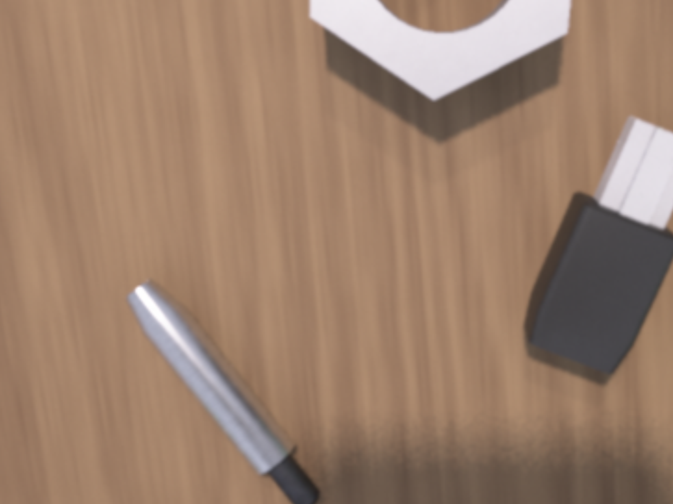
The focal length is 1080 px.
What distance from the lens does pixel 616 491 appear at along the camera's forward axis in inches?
7.76

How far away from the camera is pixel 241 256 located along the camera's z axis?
19.4cm

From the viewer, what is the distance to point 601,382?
7.60 inches

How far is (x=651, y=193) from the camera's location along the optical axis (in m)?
0.173

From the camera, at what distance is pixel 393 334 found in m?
0.194
